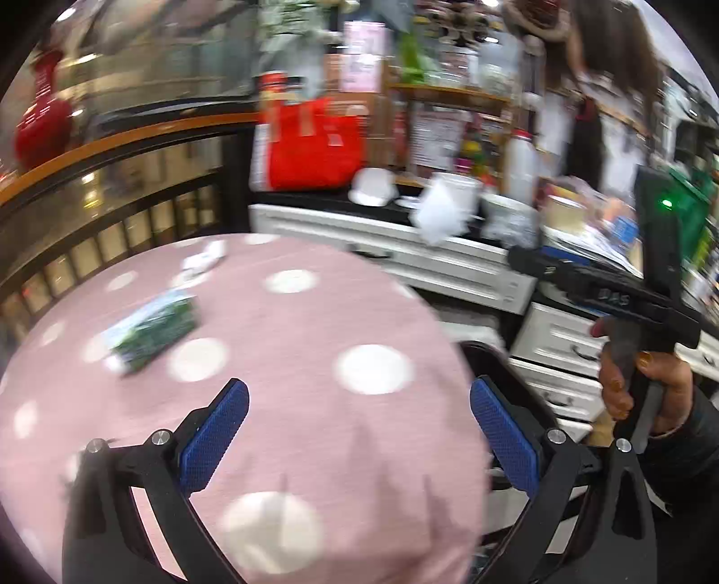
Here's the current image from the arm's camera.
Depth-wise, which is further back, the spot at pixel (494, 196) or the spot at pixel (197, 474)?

the spot at pixel (494, 196)

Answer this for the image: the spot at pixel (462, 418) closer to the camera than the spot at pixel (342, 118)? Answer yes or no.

yes

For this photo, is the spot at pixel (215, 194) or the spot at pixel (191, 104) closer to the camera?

the spot at pixel (191, 104)

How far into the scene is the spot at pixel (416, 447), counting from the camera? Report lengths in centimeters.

20.2cm

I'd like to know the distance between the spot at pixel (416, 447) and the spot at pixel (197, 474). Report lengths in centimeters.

18.2cm

